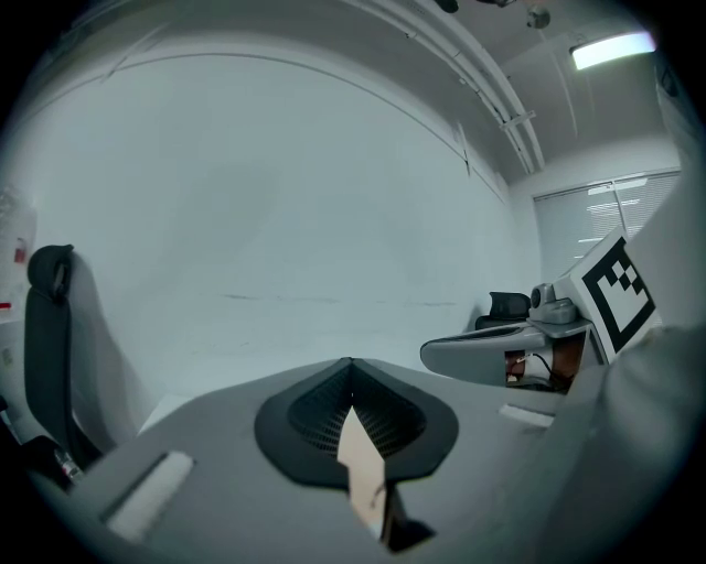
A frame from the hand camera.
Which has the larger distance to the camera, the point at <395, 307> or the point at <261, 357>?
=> point at <395, 307>
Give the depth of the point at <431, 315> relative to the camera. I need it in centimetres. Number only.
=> 71.6
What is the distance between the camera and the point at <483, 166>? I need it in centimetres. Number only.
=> 124.4
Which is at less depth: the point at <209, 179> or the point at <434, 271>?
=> point at <209, 179>
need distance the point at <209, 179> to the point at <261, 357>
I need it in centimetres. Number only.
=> 54.7
